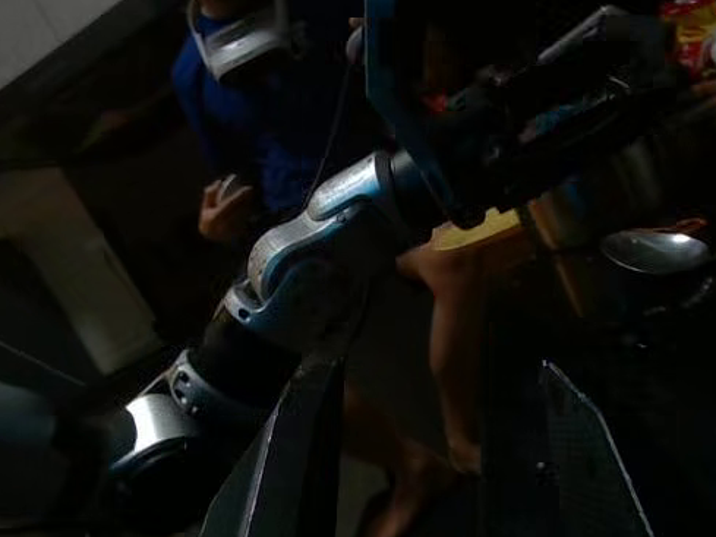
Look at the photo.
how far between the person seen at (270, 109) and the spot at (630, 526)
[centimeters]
105.4cm
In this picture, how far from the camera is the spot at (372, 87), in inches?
11.2in
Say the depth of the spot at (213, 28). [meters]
1.054m
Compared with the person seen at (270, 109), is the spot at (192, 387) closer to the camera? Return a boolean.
true
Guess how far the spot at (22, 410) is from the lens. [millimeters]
307mm
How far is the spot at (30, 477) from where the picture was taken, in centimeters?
30.0cm
